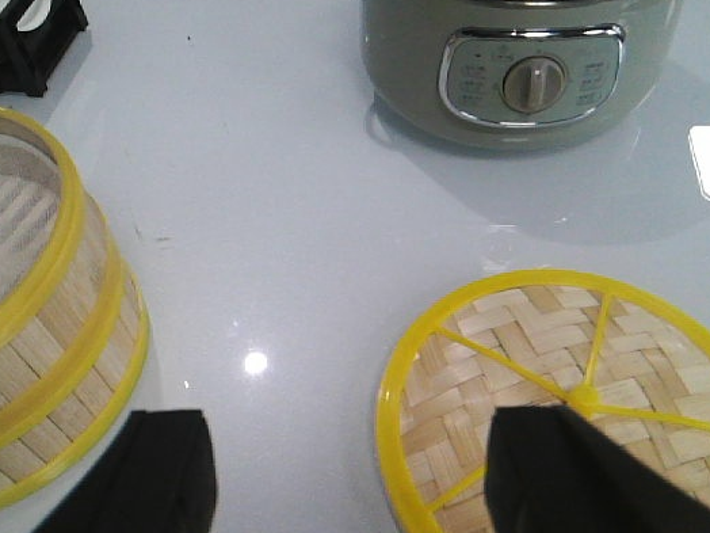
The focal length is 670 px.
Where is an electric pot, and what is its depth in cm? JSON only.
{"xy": [492, 57], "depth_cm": 44.3}
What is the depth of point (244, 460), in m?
0.394
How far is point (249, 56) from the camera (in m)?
0.640
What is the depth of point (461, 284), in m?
0.462
